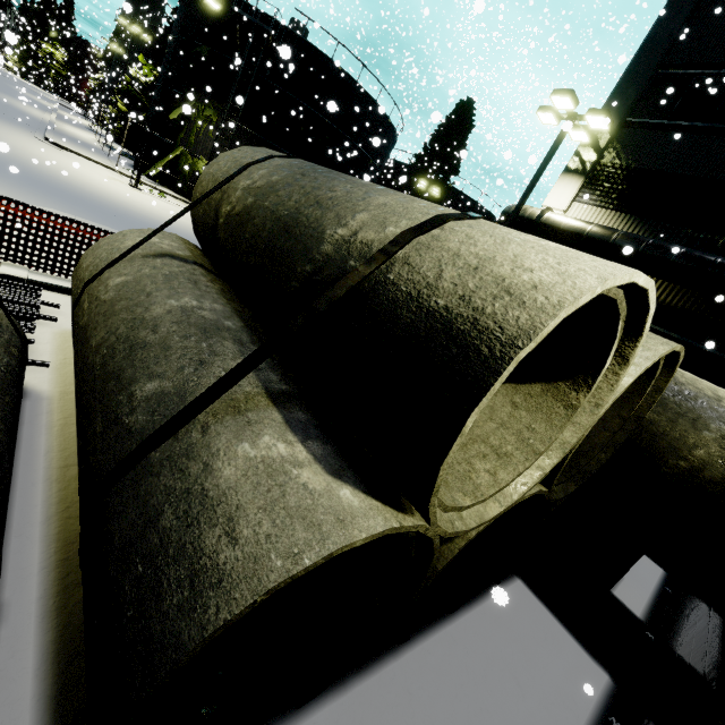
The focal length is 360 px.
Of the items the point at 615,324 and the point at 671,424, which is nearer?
the point at 615,324

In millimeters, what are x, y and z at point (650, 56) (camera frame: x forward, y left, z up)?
(12266, -9755, 10368)

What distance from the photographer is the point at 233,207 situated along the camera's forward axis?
416 centimetres

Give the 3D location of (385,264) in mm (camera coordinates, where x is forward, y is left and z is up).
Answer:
(2379, -152, 643)

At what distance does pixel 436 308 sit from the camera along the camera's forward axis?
1995 mm

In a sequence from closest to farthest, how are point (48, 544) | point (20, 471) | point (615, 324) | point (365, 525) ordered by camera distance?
point (365, 525) → point (615, 324) → point (48, 544) → point (20, 471)

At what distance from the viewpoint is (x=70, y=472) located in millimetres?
3451

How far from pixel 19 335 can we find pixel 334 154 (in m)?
27.0

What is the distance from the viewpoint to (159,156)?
83.1 feet

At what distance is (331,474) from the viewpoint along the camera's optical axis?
81.2 inches

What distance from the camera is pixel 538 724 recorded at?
347 centimetres

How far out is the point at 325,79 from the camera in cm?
2364

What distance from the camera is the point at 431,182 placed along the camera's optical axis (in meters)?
32.4

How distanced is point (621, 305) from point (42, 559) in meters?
4.51

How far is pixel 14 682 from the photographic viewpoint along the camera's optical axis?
2123 mm

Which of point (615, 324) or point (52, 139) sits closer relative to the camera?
point (615, 324)

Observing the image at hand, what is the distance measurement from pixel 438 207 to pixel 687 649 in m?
5.44

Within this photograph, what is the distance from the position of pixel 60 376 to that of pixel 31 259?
3.10m

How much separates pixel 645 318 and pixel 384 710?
3.60 metres

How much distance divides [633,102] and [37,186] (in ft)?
66.0

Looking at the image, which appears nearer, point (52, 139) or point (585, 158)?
point (585, 158)

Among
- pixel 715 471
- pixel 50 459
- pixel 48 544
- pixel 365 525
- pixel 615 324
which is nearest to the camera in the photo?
pixel 365 525

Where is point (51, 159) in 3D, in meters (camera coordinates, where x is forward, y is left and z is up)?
(16.62, 14.26, 9.33)
